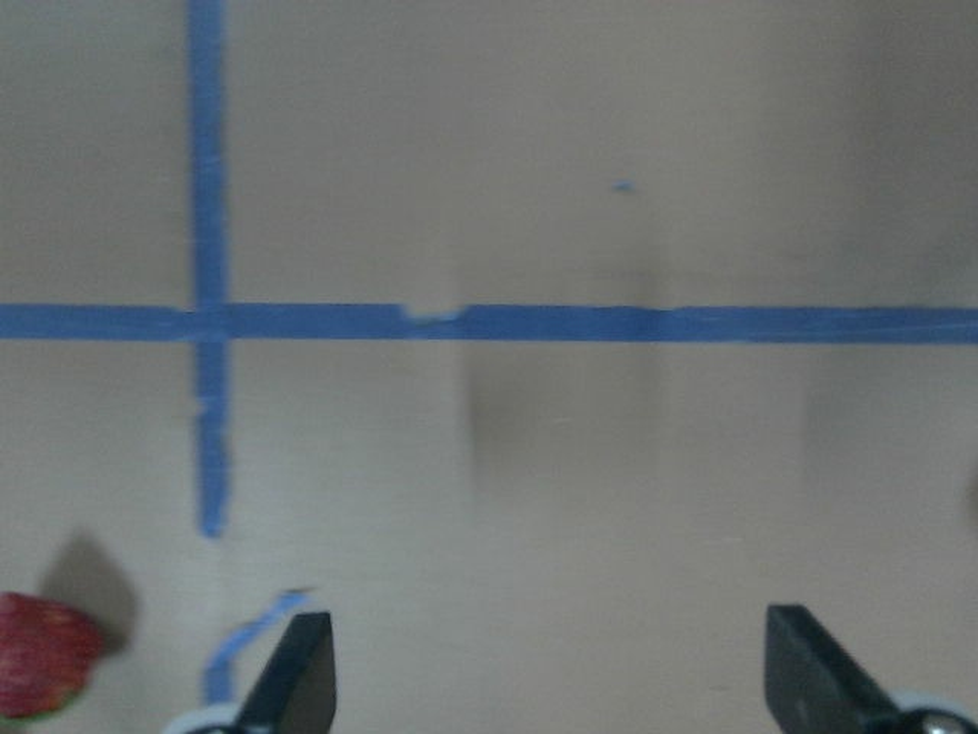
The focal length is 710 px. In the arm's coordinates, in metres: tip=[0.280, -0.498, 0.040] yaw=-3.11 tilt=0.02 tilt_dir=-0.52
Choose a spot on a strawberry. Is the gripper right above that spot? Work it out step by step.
Strawberry: at (49, 641)
Going straight down, the gripper lands at: (538, 555)
Gap right in the image ≈ -0.131 m
Gap up in the image ≈ -0.014 m
Image right, in the arm's axes = (cos(yaw), sin(yaw)) = (cos(-3.11), sin(-3.11)) = (-1.000, -0.032)
Image up, in the arm's axes = (-sin(yaw), cos(yaw)) = (0.032, -1.000)
Move = gap right × image right + gap up × image up = -0.131 × (-1.000, -0.032) + (-0.014) × (0.032, -1.000) = (0.131, 0.018) m
Goal = tip + move = (0.280, -0.498) + (0.131, 0.018) = (0.411, -0.480) m
Distance to move = √(0.131² + 0.018²) = 0.132 m
Lined up (within 0.02 m)? 0.132 ≥ 0.02, so no
